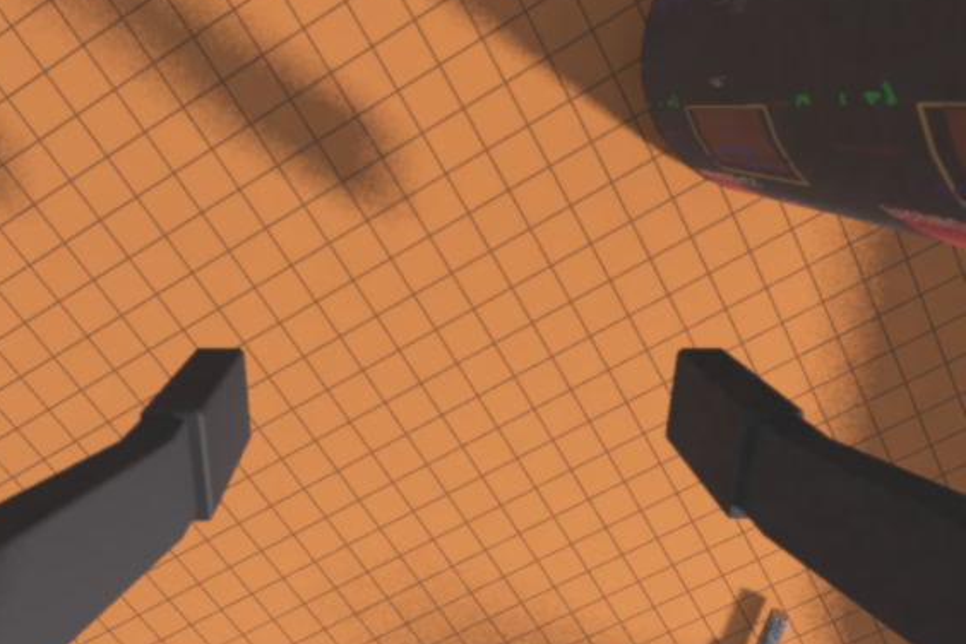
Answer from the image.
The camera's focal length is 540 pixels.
The bolt at (769, 636): still ahead of the fingertips after they advance 7 cm in the direction they face? -> No.
In the approach direction, what's the distance between the fingertips and the spot at (288, 600)? Round it. Reply in plain English. -> In the gripper's forward direction, the gap from the tips to the spot at (288, 600) measures 4 cm.
Relative to my gripper, is the bolt at (769, 636) on the left or the right? Reply in plain English. -> Aligning the TCP with the bolt at (769, 636) requires a shift to the right.
